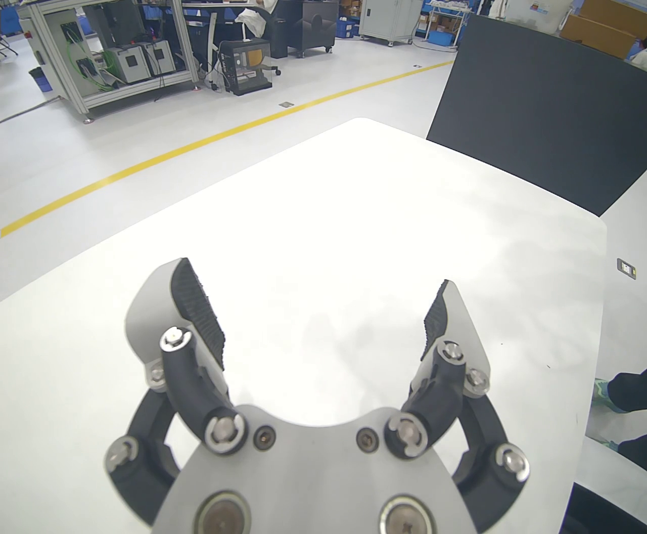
> Is point (288, 23) located more distant from the camera compared to point (394, 126)? True or false?
true
> Guess how far point (71, 206) is from the lens. Report lengths in metres. Roughly is fine. Just the number.
1.4
> what is distance of point (265, 46) to the camera
Report lengths in metres. Roughly is fine. Just the number.
2.4
